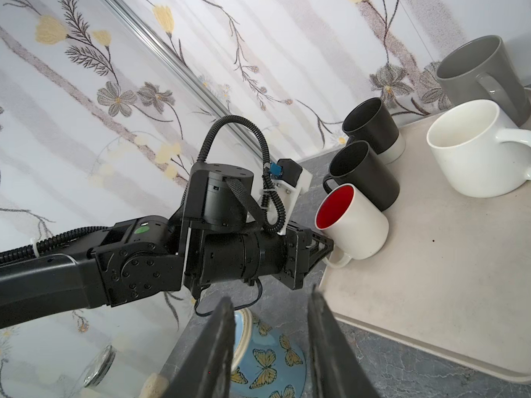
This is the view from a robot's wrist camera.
### From the camera's view, does the white mug at <482, 150> add to the count of things on the gripper's right side?
yes

### If this photo were mirrored left-to-right, would the white mug at <482, 150> then appear to the left of the blue butterfly mug at <268, 361>?
yes

